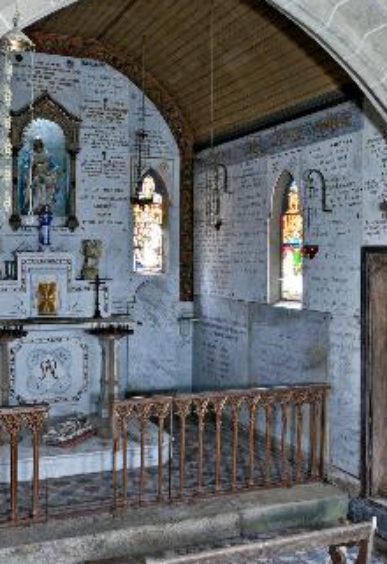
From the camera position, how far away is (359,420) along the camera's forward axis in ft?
25.0

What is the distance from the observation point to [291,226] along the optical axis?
947 cm

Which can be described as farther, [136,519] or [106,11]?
[106,11]

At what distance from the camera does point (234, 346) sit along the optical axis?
34.9 feet

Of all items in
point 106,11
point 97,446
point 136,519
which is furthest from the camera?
point 106,11

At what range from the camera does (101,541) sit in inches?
251

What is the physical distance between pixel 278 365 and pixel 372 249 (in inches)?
95.7

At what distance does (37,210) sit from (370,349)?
4863mm

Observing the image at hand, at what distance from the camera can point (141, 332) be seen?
11529 mm

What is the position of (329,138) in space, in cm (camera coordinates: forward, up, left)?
(809, 149, -140)

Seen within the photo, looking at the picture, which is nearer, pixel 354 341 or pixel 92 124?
pixel 354 341

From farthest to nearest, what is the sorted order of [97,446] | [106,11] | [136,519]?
[106,11], [97,446], [136,519]

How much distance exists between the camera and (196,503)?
273 inches

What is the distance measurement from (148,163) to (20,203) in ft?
6.85

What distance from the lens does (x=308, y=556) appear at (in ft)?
21.7

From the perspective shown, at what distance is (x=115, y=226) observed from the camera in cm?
1111

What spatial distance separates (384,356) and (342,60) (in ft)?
10.6

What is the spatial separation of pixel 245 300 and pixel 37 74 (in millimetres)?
4159

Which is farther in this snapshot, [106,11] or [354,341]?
[106,11]

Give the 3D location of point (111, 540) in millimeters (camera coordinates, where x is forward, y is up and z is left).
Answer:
(6396, -1973, 650)

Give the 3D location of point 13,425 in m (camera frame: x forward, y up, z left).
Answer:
(6.26, -1.10, 1.42)

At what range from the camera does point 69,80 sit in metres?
10.7

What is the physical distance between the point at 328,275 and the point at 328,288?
13 cm
